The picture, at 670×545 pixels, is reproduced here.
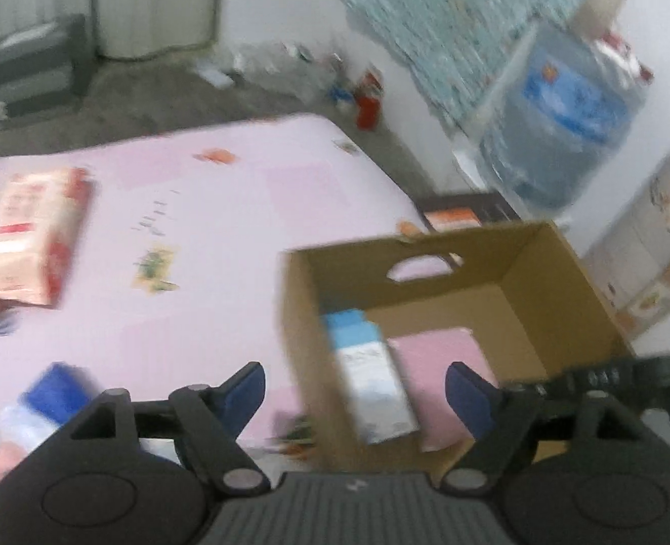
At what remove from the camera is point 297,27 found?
1659 mm

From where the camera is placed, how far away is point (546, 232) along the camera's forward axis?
34.1cm

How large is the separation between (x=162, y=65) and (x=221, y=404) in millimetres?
2100

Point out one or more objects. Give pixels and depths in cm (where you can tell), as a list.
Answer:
- red-and-white pack (28, 239)
- open cardboard box (575, 270): 30.7 cm
- blue-topped pack (56, 394): 23.0 cm
- large blue water bottle (559, 123)
- pink sheet (231, 219): 42.5 cm

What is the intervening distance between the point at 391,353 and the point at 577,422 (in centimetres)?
24.8

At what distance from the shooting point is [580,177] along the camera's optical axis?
2.046 feet

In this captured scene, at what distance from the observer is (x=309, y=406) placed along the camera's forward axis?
27.8 centimetres

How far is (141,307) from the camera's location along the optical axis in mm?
334

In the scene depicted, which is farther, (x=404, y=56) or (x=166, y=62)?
(x=166, y=62)

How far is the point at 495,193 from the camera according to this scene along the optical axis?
2.044 ft

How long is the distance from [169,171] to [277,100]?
4.089ft

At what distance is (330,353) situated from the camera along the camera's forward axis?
0.220m

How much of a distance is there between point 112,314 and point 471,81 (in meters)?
1.109

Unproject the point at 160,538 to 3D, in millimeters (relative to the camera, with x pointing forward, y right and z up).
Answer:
(42, -27, -39)

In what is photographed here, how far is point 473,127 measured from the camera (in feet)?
3.410

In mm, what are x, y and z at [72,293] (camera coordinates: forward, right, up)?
(323, -271, -19)

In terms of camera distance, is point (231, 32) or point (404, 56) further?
point (231, 32)

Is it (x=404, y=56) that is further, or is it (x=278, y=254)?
(x=404, y=56)
